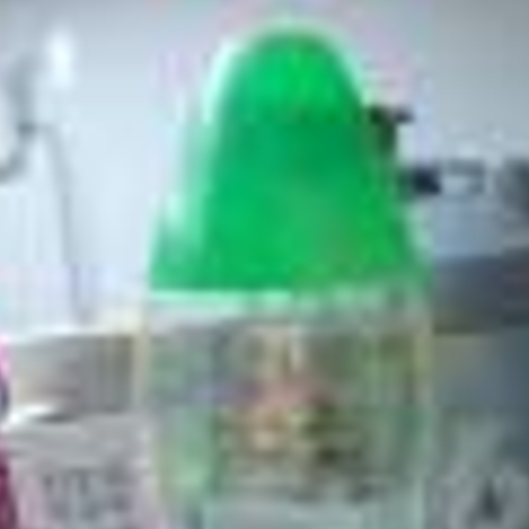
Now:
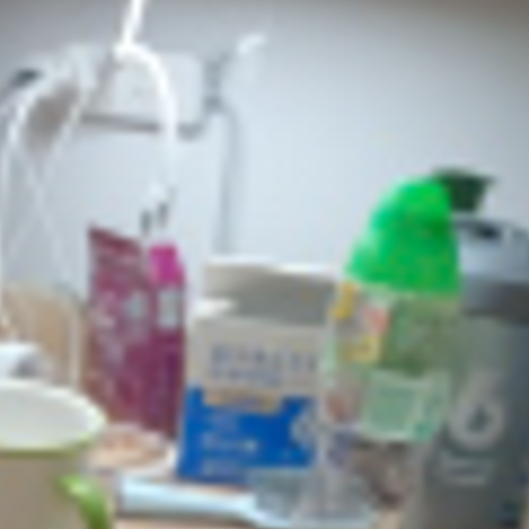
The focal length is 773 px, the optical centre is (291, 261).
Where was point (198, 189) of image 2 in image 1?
[31, 245]
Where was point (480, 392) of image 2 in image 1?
[479, 461]
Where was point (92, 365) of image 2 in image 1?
out of view
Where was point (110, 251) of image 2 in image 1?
out of view
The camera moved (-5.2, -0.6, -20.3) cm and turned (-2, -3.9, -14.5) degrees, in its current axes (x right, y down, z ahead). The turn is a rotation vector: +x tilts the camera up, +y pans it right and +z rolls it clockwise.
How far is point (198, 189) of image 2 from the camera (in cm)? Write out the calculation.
Match in image 1: (31, 245)
Lens distortion: too large to triangulate
Depth by eye ≈ 79.7 cm
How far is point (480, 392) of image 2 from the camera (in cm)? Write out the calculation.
Match in image 1: (479, 461)
Lens distortion: too large to triangulate
Depth by eye ≈ 44.8 cm
